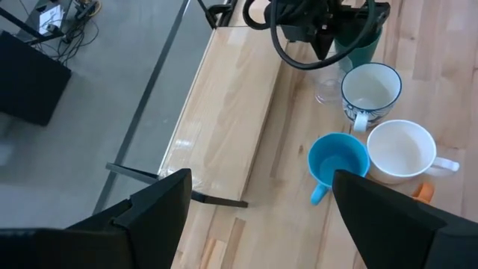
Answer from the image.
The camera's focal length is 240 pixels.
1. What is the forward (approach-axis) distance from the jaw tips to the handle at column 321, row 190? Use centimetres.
Approximately 22.1 centimetres.
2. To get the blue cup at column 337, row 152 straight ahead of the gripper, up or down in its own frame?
In the gripper frame, pointing straight at the blue cup at column 337, row 152 requires the gripper to move down.
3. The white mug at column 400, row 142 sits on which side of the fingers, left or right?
I'd say right.
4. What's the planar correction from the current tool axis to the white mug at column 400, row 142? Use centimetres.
Go 22.7 centimetres to the right and 7.5 centimetres down.
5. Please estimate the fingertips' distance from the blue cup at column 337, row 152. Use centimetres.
My estimate: 36.2 centimetres.
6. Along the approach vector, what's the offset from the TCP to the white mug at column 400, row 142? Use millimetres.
Approx. 238 millimetres.
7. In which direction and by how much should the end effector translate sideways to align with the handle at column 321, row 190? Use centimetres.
11.1 centimetres to the right.
